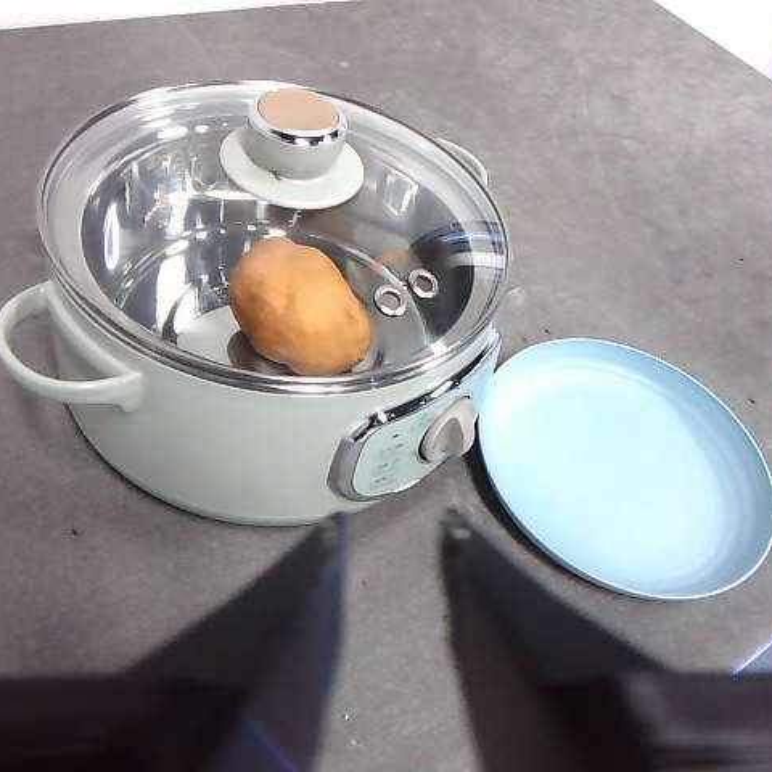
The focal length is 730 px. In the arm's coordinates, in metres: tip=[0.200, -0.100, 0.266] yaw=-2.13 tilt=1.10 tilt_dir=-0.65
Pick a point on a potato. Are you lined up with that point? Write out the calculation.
Potato: at (298, 306)
Where the gripper would land, going straight down: below the image
Error right in the image: about -0.026 m
Error up in the image: about 0.224 m
Image right, in the arm's axes = (cos(yaw), sin(yaw)) = (cos(-2.13), sin(-2.13)) = (-0.531, -0.848)
Image up, in the arm's axes = (-sin(yaw), cos(yaw)) = (0.848, -0.531)
Move = error right * image right + error up * image up = -0.026 * (-0.531, -0.848) + 0.224 * (0.848, -0.531) = (0.204, -0.097) m
Goal = tip + move = (0.200, -0.100) + (0.204, -0.097) = (0.404, -0.197) m
Length of the move = sqrt(0.204^2 + (-0.097)^2) = 0.226 m
Lined up (within 0.02 m)? 0.226 >= 0.02, so no
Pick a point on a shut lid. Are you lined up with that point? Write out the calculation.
Shut lid: at (271, 209)
Where the gripper would land, going straight down: below the image
Error right in the image: about -0.044 m
Error up in the image: about 0.236 m
Image right, in the arm's axes = (cos(yaw), sin(yaw)) = (cos(-2.13), sin(-2.13)) = (-0.531, -0.848)
Image up, in the arm's axes = (-sin(yaw), cos(yaw)) = (0.848, -0.531)
Move = error right * image right + error up * image up = -0.044 * (-0.531, -0.848) + 0.236 * (0.848, -0.531) = (0.223, -0.088) m
Goal = tip + move = (0.200, -0.100) + (0.223, -0.088) = (0.423, -0.188) m
Length of the move = sqrt(0.223^2 + (-0.088)^2) = 0.240 m
Lined up (within 0.02 m)? 0.240 >= 0.02, so no
